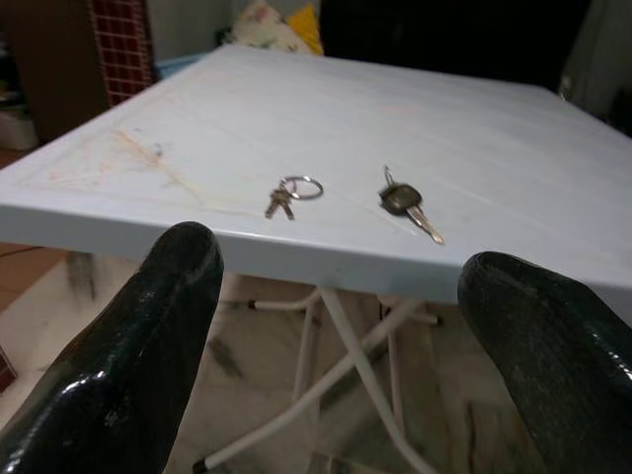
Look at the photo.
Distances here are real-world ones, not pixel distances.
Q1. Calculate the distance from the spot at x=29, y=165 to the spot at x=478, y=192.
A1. Roughly 45.0 cm.

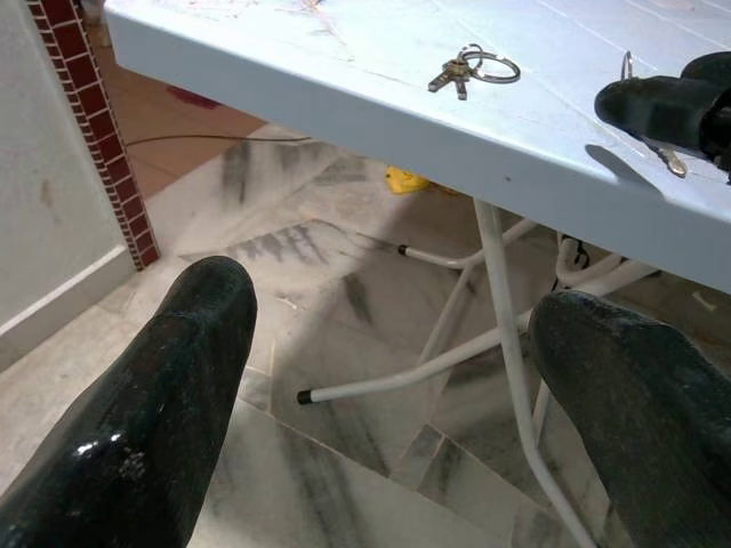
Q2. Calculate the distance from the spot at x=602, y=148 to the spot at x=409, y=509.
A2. Roughly 73.7 cm.

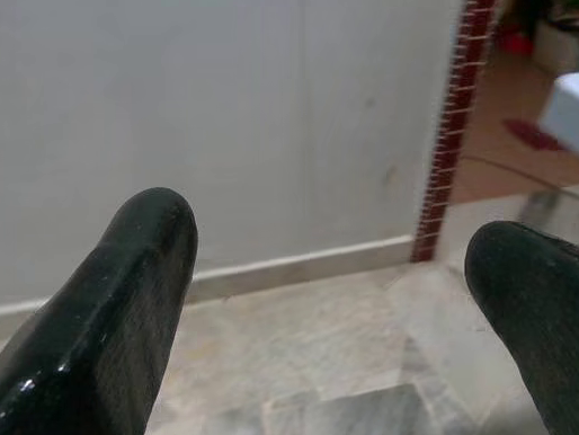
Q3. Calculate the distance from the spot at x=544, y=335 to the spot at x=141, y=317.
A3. Roughly 6.6 cm.

